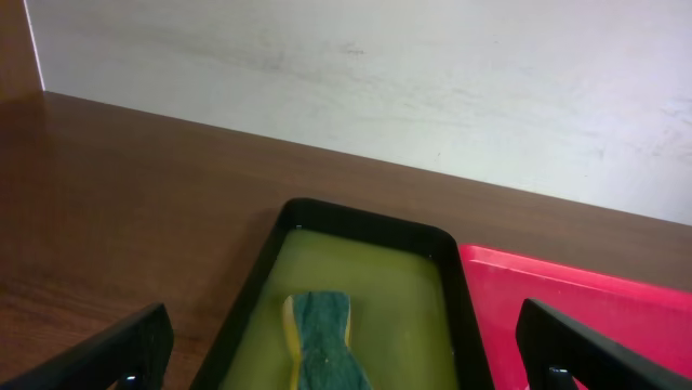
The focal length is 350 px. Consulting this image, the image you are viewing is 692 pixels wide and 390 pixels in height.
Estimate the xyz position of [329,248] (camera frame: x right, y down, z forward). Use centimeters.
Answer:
(-2.0, 5.6, 37.5)

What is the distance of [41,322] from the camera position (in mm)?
251

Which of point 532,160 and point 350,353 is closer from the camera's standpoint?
point 350,353

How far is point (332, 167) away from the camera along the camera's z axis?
54.7 cm

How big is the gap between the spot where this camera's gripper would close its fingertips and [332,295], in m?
0.221

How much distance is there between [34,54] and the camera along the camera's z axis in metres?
0.603

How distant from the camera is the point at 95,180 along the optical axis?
15.90 inches

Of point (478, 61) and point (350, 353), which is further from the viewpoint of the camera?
point (478, 61)

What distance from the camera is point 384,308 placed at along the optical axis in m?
0.317

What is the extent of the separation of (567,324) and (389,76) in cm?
54.6

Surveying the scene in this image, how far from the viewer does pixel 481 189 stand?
0.598 meters

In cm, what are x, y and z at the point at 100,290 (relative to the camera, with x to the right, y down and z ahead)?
(-20.0, 7.7, 28.1)

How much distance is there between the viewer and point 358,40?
55.3 centimetres

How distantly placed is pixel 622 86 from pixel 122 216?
72.3 cm

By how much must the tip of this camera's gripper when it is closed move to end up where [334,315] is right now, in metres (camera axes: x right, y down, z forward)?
(-0.010, 0.066, 0.196)

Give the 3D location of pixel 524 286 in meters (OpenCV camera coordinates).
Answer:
(0.200, 0.102, 0.393)

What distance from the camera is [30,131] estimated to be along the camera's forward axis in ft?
1.588

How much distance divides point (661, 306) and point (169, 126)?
724 mm

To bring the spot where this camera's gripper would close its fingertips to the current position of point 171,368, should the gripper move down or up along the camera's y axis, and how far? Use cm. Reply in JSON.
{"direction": "down", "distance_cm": 8.5}

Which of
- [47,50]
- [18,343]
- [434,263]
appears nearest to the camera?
[18,343]

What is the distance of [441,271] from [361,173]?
0.224 metres

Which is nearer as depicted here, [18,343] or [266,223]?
[18,343]

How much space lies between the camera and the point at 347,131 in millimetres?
626

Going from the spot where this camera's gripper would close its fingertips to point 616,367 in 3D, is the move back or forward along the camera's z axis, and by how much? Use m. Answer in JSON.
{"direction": "back", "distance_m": 0.032}

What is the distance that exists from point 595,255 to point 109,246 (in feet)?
1.940

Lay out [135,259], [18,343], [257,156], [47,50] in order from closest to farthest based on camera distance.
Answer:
1. [18,343]
2. [135,259]
3. [257,156]
4. [47,50]

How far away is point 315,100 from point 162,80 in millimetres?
271
